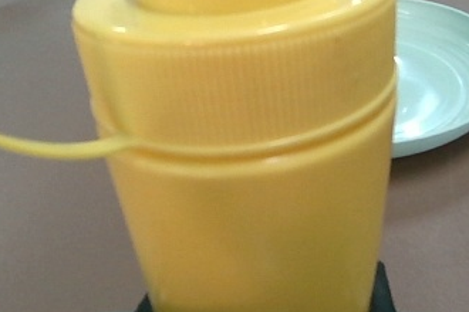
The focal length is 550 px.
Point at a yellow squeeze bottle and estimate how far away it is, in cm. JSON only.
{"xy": [236, 53], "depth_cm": 7.8}
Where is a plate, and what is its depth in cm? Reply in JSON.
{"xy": [455, 61], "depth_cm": 38.3}
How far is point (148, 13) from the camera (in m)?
0.084
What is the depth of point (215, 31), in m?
0.078
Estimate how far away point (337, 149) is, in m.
0.089
